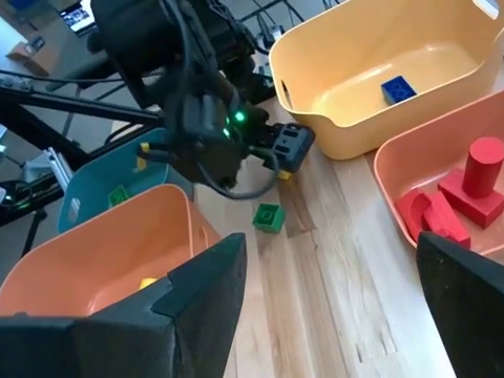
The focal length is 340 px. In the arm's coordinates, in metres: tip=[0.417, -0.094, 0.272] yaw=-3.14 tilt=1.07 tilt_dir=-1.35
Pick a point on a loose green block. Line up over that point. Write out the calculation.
Loose green block: pixel (268, 218)
Going straight down, the gripper lands: below the picture
Offset right in the picture ≈ -0.146 m
Offset up in the picture ≈ 0.192 m
Picture right, in the arm's axes = (cos(yaw), sin(yaw)) = (cos(-3.14), sin(-3.14)) = (-1.000, -0.002)
Picture up, in the arm's axes = (-sin(yaw), cos(yaw)) = (0.002, -1.000)
Move = offset right × picture right + offset up × picture up = -0.146 × (-1.000, -0.002) + 0.192 × (0.002, -1.000) = (0.146, -0.192) m
Goal = tip + move = (0.417, -0.094) + (0.146, -0.192) = (0.563, -0.286) m
Length of the move = √(0.146² + (-0.192)²) = 0.241 m
Already lined up (within 0.02 m)? 0.241 ≥ 0.02, so no
